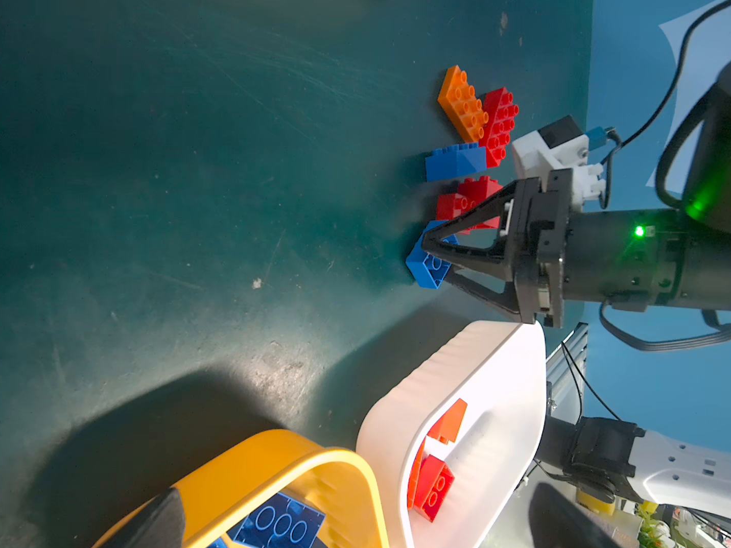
Which is closest to the camera between the loose bricks at [460, 162] and the point at [312, 6]?

the point at [312, 6]

Of the point at [351, 270] and the point at [388, 386], which sits deeper in the scene?

the point at [388, 386]

Which is closer to where the photo was taken from, the point at [156, 434] or the point at [357, 213]?

the point at [156, 434]

How far from the point at [357, 213] is the loose bricks at [460, 162]?

10.0 cm

Can you estimate how far the point at [312, 6] is from the point at [156, 434]?

24.9 cm

Give the depth of the point at [273, 276] relative to the camera.

21.4 cm

Where along the depth axis is the point at [2, 229], counting from the camera?

13.2 cm

